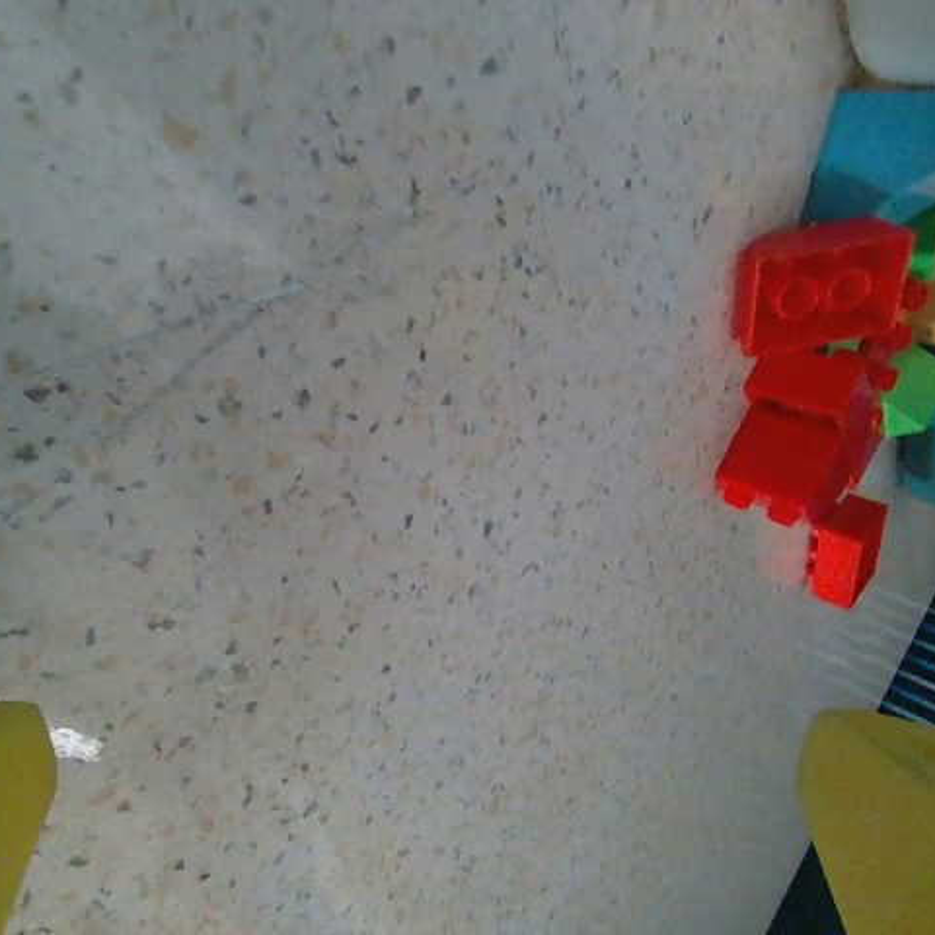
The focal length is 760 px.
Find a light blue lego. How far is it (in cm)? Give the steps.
Location: (900, 150)
Edges: (918, 91), (920, 212)
Size in the image = sqrt((920 - 918)^2 + (212 - 91)^2) = 121 px
Physical size ≈ 3.7 cm
Distance from the camera = focal length * physical size / size in the image = 760 * 3.7 / 121 = 23.2 cm
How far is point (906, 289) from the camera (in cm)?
28.0
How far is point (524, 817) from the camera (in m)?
0.247
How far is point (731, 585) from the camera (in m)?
0.313
